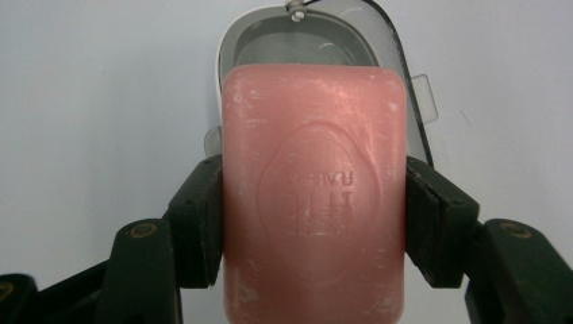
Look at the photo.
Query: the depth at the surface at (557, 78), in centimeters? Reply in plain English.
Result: The range from the camera to the surface at (557, 78) is 19.2 centimeters.
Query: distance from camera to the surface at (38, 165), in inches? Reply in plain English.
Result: The z-distance from the camera to the surface at (38, 165) is 6.9 inches.
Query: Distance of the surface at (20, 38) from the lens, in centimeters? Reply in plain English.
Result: The estimated depth of the surface at (20, 38) from the camera is 18.8 centimeters.
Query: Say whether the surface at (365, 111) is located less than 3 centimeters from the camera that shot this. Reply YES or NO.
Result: NO.
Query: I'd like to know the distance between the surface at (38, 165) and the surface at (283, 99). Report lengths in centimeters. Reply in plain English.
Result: The Euclidean distance from the surface at (38, 165) to the surface at (283, 99) measures 18.0 centimeters.
